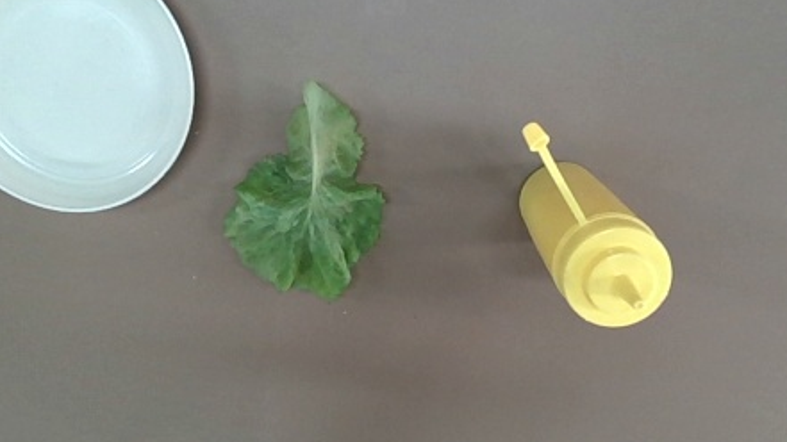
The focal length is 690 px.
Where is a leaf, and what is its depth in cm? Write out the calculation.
Location: (306, 211)
Edge pixels: (262, 279), (361, 137)
Apparent size = sqrt((361 - 262)^2 + (279 - 137)^2) = 173 px
Physical size: about 14.2 cm
Distance from the camera = focal length * physical size / apparent size = 690 * 14.2 / 173 = 56.6 cm
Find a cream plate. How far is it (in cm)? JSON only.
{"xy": [59, 73], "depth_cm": 51.9}
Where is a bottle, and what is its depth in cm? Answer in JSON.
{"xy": [600, 246], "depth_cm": 38.2}
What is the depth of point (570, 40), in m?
0.507
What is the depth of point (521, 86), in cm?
51.8
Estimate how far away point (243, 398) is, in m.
0.607
